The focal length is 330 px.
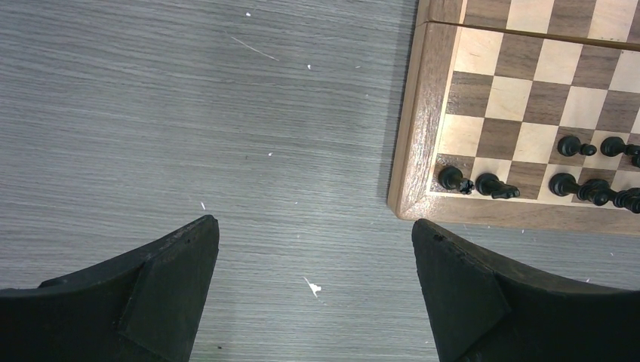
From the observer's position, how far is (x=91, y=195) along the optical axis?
256 mm

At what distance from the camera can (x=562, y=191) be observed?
0.830 feet

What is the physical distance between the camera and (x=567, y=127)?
0.808 feet

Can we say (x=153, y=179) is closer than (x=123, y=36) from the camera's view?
No

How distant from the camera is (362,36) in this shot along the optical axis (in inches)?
9.51

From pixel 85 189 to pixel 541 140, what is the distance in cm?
35.6

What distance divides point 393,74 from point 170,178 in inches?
7.57

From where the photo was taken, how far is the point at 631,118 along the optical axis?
0.248m

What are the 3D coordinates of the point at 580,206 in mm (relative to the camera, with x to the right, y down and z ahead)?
(216, 19, 267)

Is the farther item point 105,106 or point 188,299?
point 105,106

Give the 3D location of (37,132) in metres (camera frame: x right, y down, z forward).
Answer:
(-0.210, -0.038, 0.240)

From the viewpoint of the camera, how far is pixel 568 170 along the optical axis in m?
0.256

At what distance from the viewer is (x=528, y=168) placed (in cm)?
25.3

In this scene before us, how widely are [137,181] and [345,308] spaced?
0.691ft

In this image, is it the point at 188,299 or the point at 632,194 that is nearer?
the point at 188,299

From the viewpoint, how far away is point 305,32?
238mm

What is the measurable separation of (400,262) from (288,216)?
11.0cm

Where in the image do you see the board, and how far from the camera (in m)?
[416,136], 0.238 m
